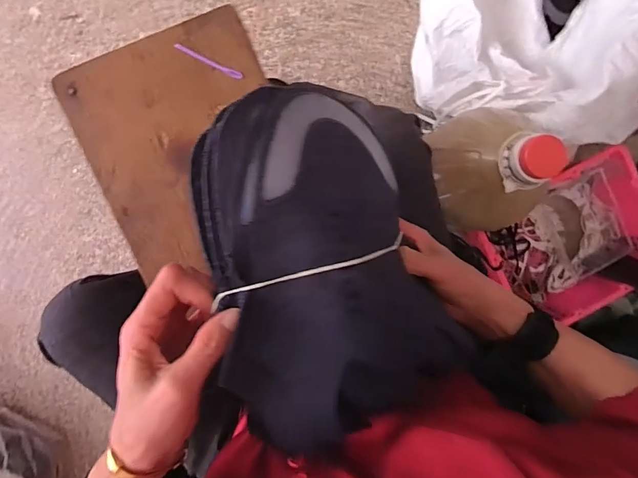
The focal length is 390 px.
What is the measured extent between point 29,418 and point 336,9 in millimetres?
1126

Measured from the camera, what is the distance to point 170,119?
0.456 m

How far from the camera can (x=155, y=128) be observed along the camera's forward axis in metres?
0.456

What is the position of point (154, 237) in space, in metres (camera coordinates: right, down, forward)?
(-0.198, -0.002, 0.464)

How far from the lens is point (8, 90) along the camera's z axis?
2.710 feet

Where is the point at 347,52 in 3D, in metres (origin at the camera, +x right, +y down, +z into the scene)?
(0.065, -0.423, 0.879)

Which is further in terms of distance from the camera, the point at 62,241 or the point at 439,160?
the point at 62,241

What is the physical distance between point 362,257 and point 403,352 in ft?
0.289

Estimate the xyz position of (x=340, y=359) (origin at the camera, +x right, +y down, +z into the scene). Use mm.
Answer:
(14, 78, 251)

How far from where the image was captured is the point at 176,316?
1.013 feet

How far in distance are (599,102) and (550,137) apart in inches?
6.89

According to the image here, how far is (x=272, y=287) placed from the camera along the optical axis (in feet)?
0.838

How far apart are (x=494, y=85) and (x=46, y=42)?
3.009 feet

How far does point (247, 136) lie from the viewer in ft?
0.859

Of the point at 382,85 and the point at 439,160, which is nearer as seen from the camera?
the point at 439,160

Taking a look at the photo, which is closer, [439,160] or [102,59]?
[102,59]

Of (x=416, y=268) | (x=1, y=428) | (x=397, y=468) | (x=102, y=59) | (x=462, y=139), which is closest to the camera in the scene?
(x=397, y=468)

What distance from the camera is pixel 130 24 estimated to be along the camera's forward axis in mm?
850

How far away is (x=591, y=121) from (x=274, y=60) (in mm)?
629

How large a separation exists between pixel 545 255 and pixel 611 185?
0.211 metres

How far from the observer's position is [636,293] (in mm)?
873

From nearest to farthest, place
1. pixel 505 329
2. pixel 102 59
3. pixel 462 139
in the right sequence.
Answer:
1. pixel 505 329
2. pixel 102 59
3. pixel 462 139

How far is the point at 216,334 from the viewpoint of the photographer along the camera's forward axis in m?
0.250
